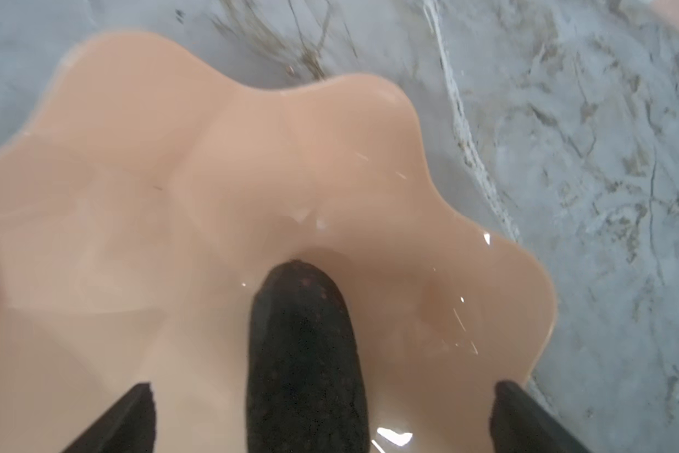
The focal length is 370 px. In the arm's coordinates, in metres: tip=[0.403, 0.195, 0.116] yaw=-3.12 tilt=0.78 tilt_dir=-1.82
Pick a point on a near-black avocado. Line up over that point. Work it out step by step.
Near-black avocado: at (302, 378)
Spot straight below the gripper: (291, 371)
Offset right in the picture ≈ 0.004 m
Offset up in the picture ≈ -0.002 m
Picture right, in the arm's axes = (cos(yaw), sin(yaw)) = (cos(-3.12), sin(-3.12)) = (-1.000, -0.022)
Picture up, in the arm's axes = (-sin(yaw), cos(yaw)) = (0.022, -1.000)
Move = offset right × picture right + offset up × picture up = 0.004 × (-1.000, -0.022) + (-0.002) × (0.022, -1.000) = (-0.004, 0.002) m
New position = tip + move = (0.403, 0.195) + (-0.004, 0.002) = (0.399, 0.197) m
Length of the move = √((-0.004)² + 0.002²) = 0.004 m
Lined up before the move (within 0.02 m)? 0.004 < 0.02, so yes
